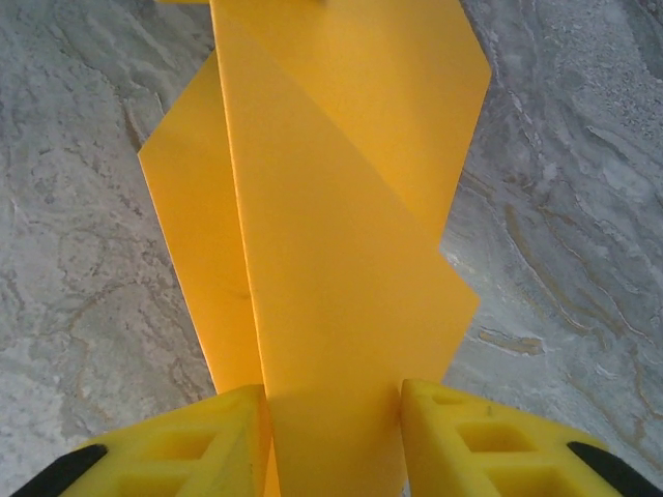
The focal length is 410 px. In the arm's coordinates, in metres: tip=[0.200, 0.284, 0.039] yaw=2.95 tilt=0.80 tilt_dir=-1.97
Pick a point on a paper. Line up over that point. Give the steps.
Paper: at (332, 259)
Spot straight below the gripper: (337, 402)
Gap right in the image ≈ -0.004 m
Gap up in the image ≈ 0.030 m
Image right, in the arm's axes = (cos(yaw), sin(yaw)) = (cos(2.95), sin(2.95)) = (-0.982, 0.190)
Image up, in the arm's axes = (-sin(yaw), cos(yaw)) = (-0.190, -0.982)
Move = gap right × image right + gap up × image up = -0.004 × (-0.982, 0.190) + 0.030 × (-0.190, -0.982) = (-0.002, -0.030) m
Target = tip + move = (0.200, 0.284) + (-0.002, -0.030) = (0.198, 0.254) m
Distance to move = √((-0.002)² + (-0.030)²) = 0.030 m
Already lined up (within 0.02 m)? 0.030 ≥ 0.02, so no
